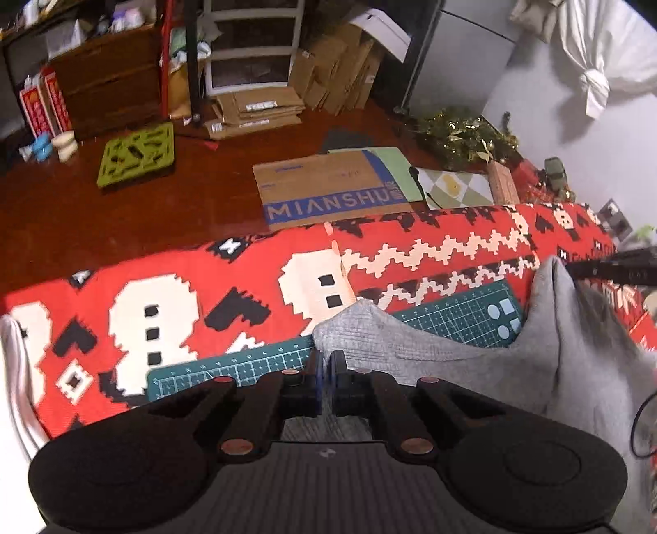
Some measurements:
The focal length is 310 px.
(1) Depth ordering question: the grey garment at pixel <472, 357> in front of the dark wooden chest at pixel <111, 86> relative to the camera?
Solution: yep
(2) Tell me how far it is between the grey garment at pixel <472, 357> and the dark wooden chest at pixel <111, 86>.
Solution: Looks like 149.4 centimetres.
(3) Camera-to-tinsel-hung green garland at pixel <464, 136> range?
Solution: Looks like 121.9 centimetres.
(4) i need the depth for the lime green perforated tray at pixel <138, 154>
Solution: Maybe 88.9 centimetres.
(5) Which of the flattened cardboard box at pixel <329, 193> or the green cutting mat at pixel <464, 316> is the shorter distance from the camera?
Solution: the green cutting mat
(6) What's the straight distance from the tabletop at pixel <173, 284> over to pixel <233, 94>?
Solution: Roughly 137.2 centimetres in a straight line.
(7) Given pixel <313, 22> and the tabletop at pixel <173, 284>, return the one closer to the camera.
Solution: The tabletop at pixel <173, 284> is nearer.
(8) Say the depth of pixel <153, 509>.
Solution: 3.6 centimetres, roughly.
